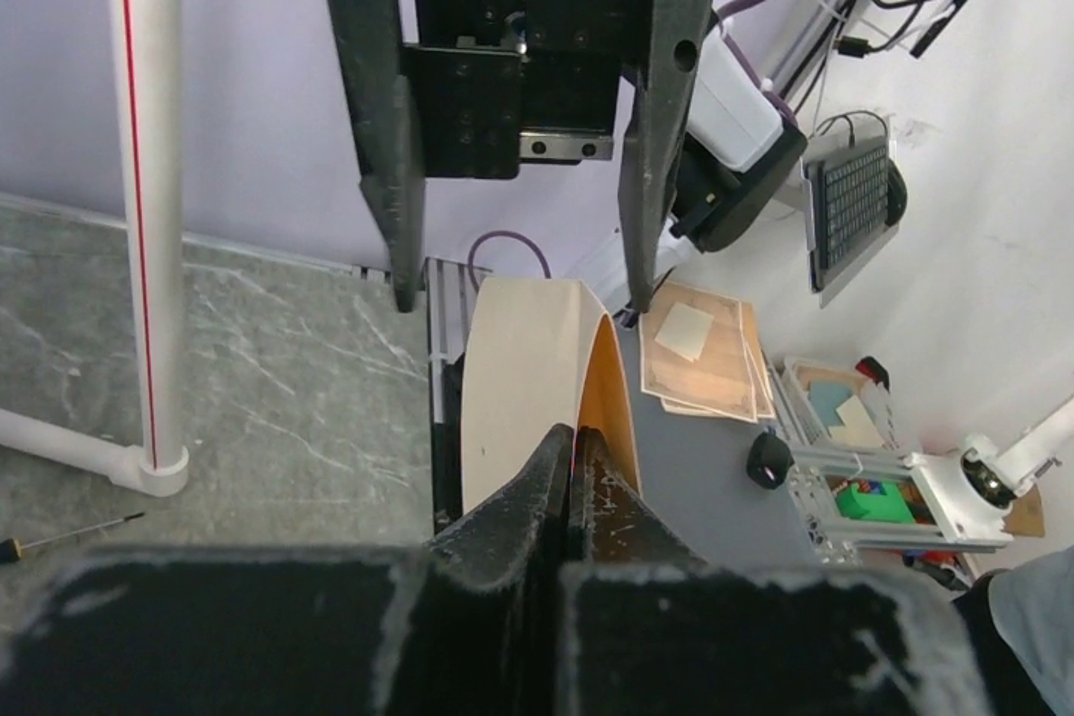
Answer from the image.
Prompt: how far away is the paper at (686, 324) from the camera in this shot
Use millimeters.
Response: about 1023 mm

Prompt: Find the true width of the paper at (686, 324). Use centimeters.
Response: about 7.5 cm

